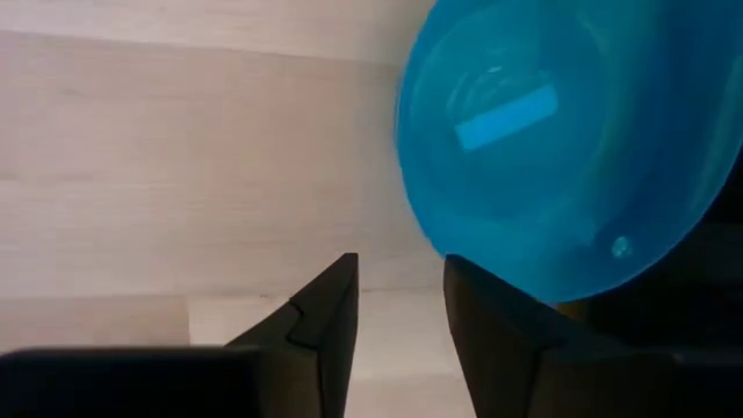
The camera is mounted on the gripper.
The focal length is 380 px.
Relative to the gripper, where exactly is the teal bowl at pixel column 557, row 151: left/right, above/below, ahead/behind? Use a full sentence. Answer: The teal bowl at pixel column 557, row 151 is 6.5 cm right, 2.4 cm up and 5.5 cm forward.
